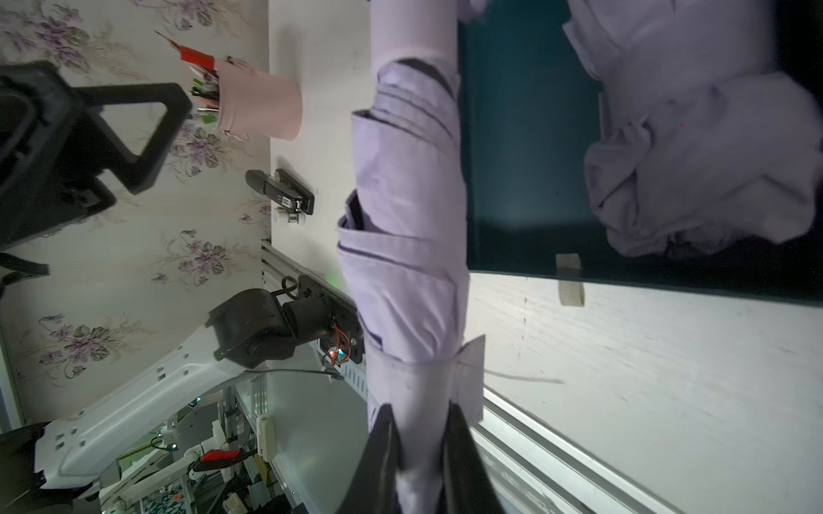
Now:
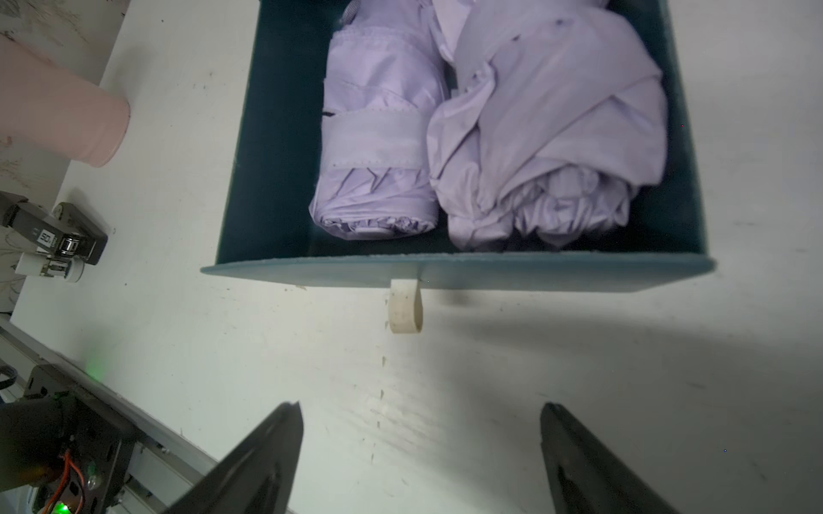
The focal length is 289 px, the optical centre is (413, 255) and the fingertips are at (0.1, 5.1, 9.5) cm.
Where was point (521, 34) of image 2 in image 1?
[676, 99]
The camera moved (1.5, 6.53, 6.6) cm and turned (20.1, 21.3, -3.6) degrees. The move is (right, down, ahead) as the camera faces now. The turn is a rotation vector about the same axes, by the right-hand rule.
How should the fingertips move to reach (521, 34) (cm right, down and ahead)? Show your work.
In image 1: (676, 99)
Lens distortion: small
With the camera's turn undone = (676, 99) rotated by (-20.1, -21.3, 3.6) degrees = (514, 240)
Disparity in y = 240 - 34 = 206 px
Pixels from centre = 240 - 255 = -15 px
Depth = (focal length * move down - pixels from centre * move ahead) / disparity = (289 * 6.53 - (-15) * 6.6) / 206 = (1887.17 - (-99)) / 206 = 1986.17 / 206 = 9.6 cm
Right of the camera ≈ 3.6 cm
Down from the camera ≈ -6.9 cm
From the fingertips = (right, down, depth) - fingertips = (3.6, -6.9, 9.6) - (0.1, 5.1, 9.5) = (3.5, -12.0, 0.1) cm
Between the fingers? no
